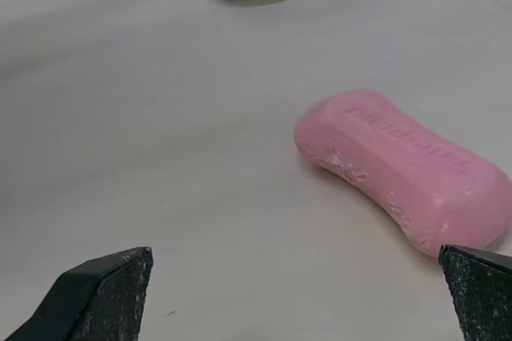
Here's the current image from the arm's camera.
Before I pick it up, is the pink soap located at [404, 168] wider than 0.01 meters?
Yes
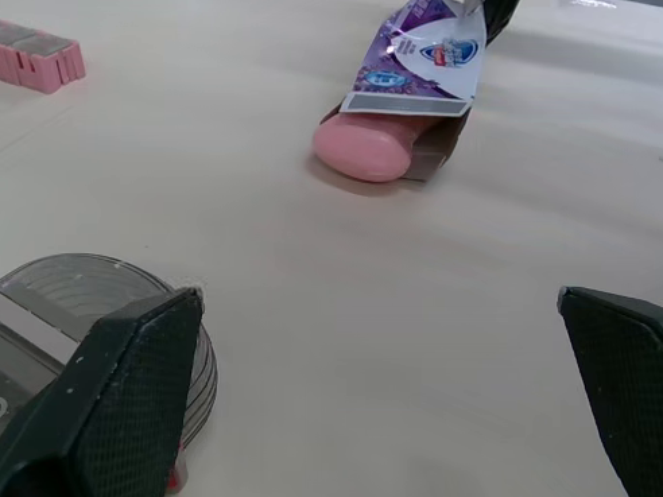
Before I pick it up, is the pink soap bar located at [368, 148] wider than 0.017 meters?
Yes
